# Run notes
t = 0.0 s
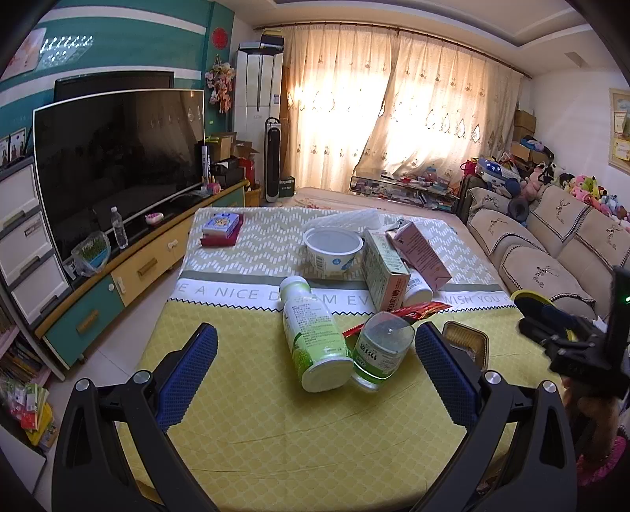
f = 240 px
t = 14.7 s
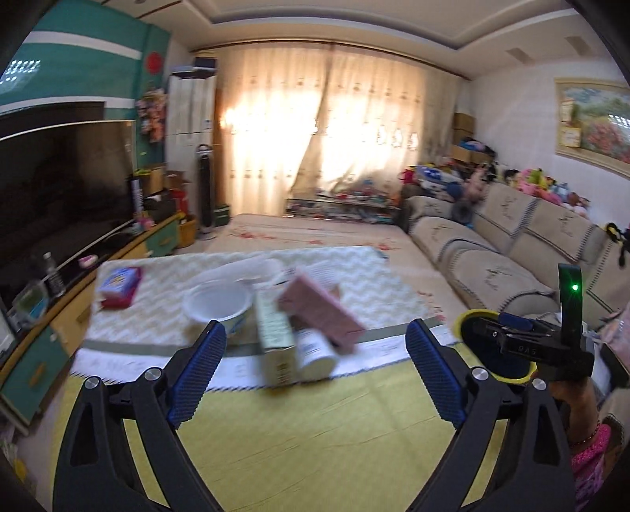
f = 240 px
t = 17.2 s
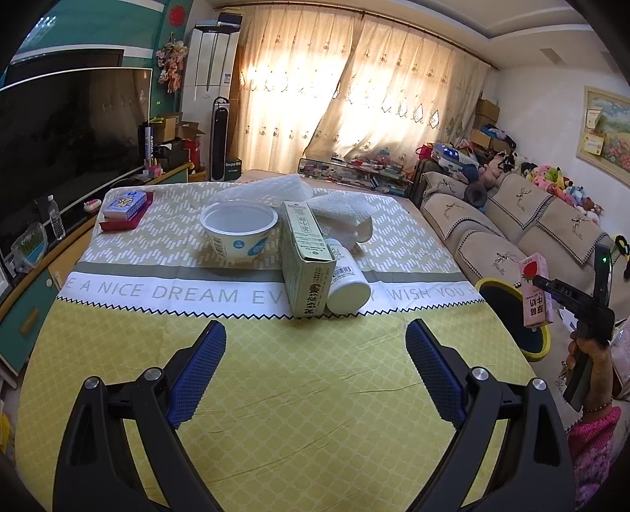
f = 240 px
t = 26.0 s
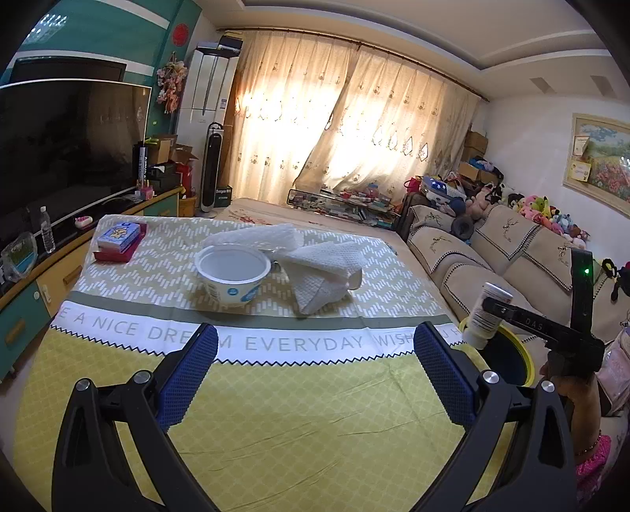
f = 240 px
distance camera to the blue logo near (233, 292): 259 mm.
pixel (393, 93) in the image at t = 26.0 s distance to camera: 2218 mm.
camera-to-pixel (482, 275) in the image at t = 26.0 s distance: 1263 mm.
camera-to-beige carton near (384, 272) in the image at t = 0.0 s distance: 297 mm.
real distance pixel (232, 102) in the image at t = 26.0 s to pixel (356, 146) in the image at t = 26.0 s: 1529 mm.
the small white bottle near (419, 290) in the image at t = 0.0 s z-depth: 300 mm.
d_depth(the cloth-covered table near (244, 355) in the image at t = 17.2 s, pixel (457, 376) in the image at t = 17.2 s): 122 mm.
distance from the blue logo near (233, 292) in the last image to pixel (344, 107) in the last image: 2793 mm.
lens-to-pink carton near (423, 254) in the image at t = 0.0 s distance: 327 mm.
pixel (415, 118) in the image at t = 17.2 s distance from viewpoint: 2303 mm.
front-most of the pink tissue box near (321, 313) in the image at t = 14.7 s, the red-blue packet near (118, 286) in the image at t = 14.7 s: The pink tissue box.
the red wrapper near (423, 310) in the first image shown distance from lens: 220 mm.
